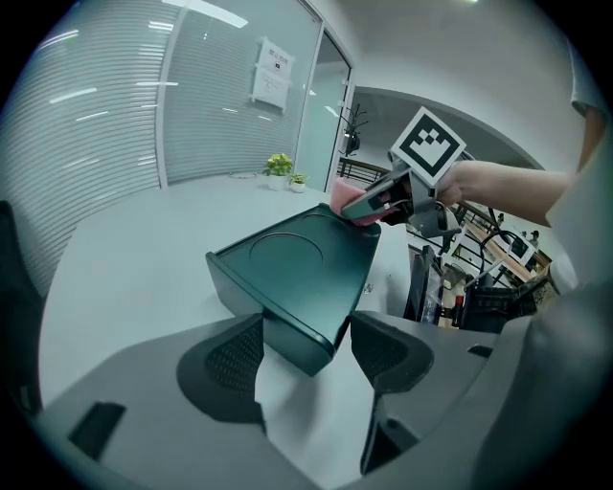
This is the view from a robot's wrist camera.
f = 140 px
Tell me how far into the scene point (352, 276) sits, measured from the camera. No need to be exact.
Looks like 14cm.

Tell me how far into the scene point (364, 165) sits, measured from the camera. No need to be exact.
Looks like 195cm.

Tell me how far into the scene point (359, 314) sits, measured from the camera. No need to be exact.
Looks like 8cm.

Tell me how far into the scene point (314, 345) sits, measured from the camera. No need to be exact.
Looks like 8cm.

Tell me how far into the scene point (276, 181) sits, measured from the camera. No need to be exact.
Looks like 57cm.

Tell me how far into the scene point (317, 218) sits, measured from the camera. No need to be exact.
Looks like 24cm.

